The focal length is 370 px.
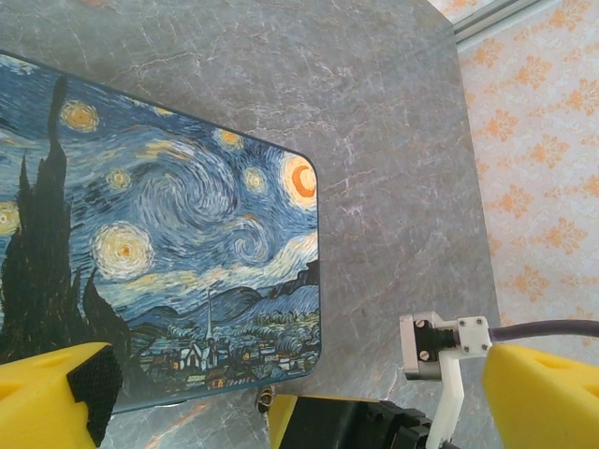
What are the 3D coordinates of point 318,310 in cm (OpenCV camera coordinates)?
(1.4, 4.9, 21.3)

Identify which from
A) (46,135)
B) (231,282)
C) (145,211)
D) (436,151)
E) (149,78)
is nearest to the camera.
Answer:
(46,135)

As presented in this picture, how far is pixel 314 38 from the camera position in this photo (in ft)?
1.232

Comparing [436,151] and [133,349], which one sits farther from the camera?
[436,151]

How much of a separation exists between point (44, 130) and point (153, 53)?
144 mm

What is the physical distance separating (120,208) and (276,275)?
0.278 feet

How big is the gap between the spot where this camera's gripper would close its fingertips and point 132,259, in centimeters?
8.8

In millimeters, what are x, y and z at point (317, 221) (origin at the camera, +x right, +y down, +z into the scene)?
(14, -3, 223)

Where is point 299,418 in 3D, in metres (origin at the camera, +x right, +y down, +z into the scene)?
(0.003, 0.112, 0.212)

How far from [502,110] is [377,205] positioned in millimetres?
424

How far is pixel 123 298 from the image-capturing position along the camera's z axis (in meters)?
0.143

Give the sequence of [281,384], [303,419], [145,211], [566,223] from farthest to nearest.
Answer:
1. [566,223]
2. [281,384]
3. [303,419]
4. [145,211]

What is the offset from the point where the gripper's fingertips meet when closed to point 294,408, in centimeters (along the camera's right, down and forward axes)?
(-0.2, 7.4, 12.3)

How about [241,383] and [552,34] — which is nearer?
[241,383]

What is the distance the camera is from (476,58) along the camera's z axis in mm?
692

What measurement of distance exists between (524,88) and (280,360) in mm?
678

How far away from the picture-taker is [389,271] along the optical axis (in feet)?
1.312

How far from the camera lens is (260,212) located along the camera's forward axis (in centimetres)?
19.5

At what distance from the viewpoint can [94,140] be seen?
14.4cm

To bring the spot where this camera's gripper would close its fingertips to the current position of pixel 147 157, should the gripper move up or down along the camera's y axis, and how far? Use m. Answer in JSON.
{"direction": "up", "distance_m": 0.064}

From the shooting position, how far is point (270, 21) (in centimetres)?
33.5

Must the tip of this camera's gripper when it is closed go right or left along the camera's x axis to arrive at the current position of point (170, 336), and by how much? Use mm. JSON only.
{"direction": "left", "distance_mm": 53}

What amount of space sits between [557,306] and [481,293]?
14.5cm

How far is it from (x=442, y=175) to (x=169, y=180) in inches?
17.95

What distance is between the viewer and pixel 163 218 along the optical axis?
0.520 feet

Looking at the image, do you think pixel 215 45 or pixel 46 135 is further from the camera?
pixel 215 45

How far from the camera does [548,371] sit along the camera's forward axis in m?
0.074
